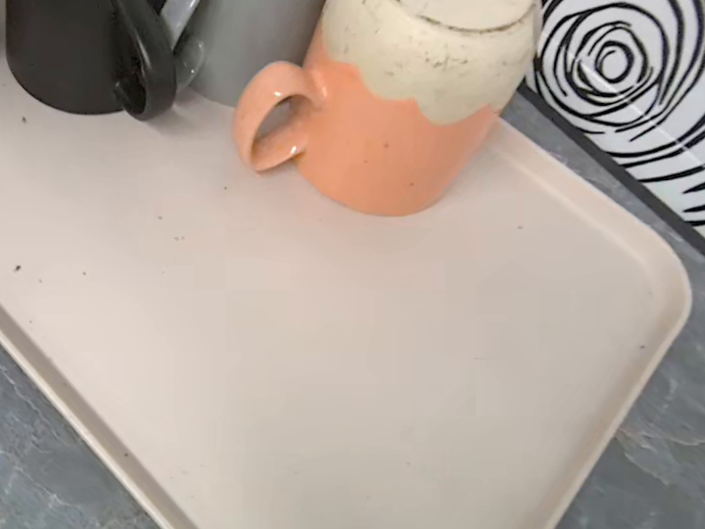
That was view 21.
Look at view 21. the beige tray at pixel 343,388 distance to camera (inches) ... 11.5
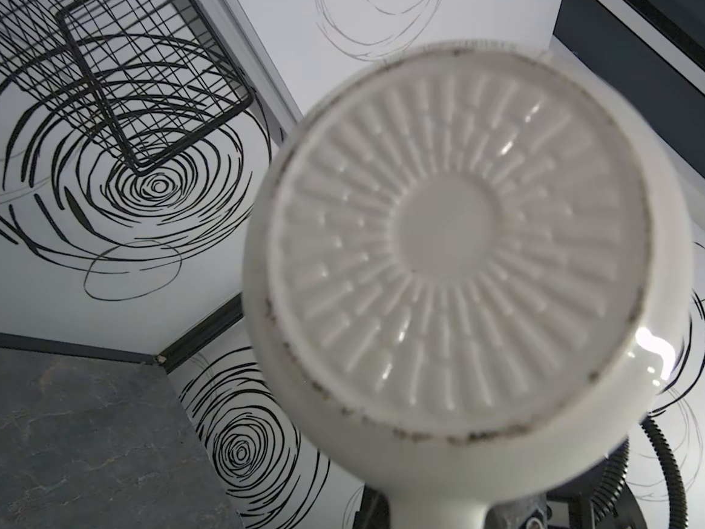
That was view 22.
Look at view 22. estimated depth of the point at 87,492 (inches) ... 20.0
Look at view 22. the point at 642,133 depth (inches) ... 2.7
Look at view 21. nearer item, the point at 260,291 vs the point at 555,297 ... point at 260,291
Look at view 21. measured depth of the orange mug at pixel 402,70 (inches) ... 11.2
